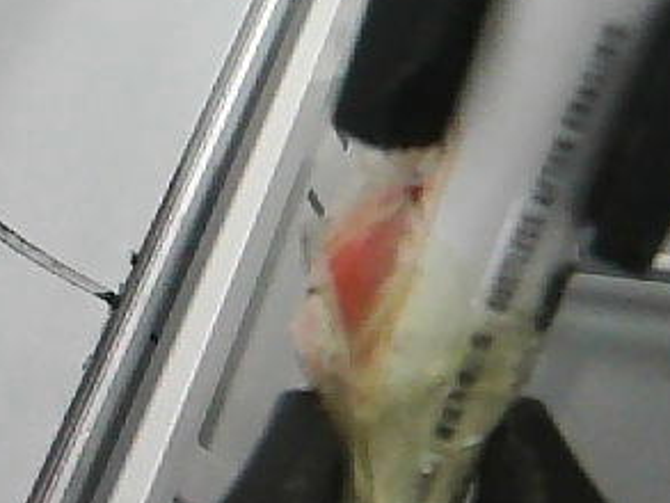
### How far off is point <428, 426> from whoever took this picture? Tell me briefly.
Relative to the camera, point <428, 426> sits at a depth of 11.0 cm.

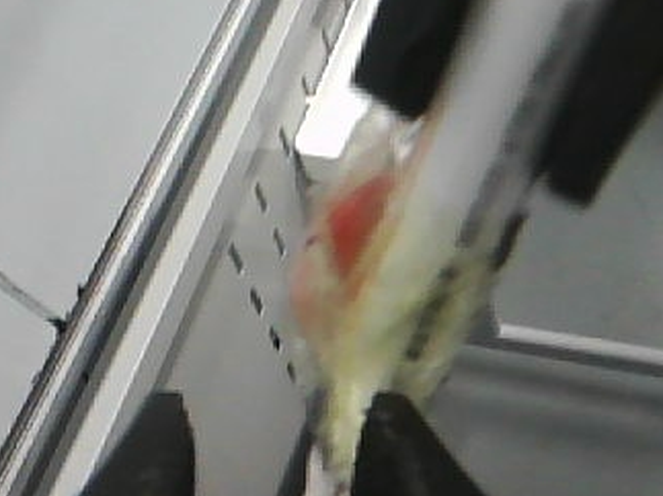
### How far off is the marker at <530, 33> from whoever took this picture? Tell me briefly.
Relative to the camera, the marker at <530, 33> sits at a depth of 10.1 cm.

